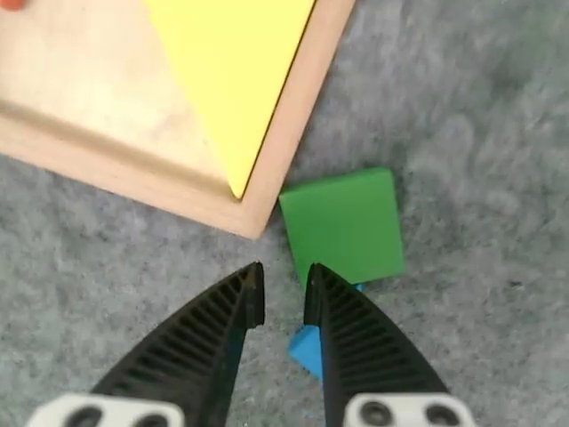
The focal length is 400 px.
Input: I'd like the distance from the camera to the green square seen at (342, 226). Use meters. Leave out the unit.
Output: 0.127
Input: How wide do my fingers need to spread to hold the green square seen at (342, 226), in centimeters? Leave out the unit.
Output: 3.6
